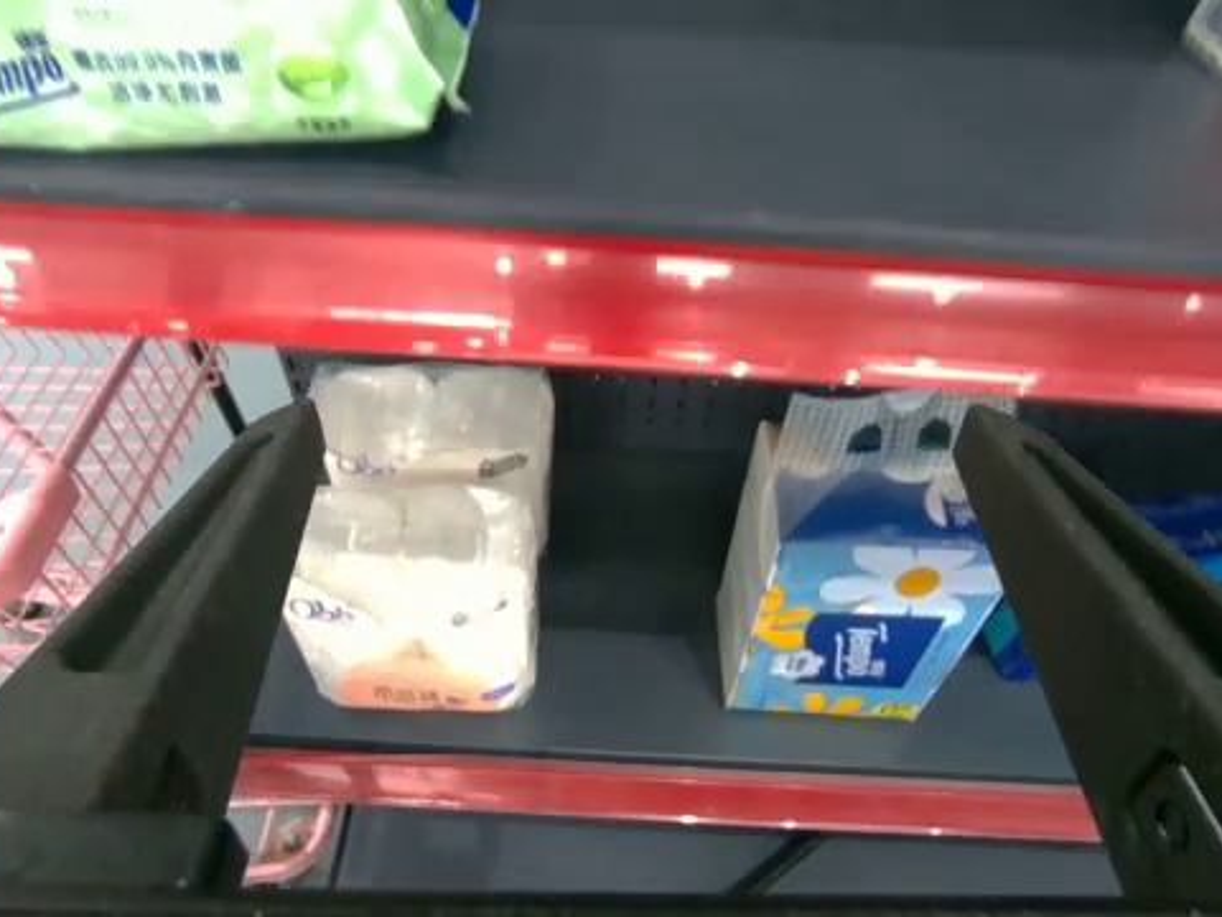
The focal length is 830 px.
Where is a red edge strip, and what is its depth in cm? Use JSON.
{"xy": [525, 268], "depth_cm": 25.0}
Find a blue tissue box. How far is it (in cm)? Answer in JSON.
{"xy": [871, 599], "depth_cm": 47.7}
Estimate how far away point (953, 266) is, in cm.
24.7
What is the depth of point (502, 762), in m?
0.568
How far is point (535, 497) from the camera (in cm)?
59.9
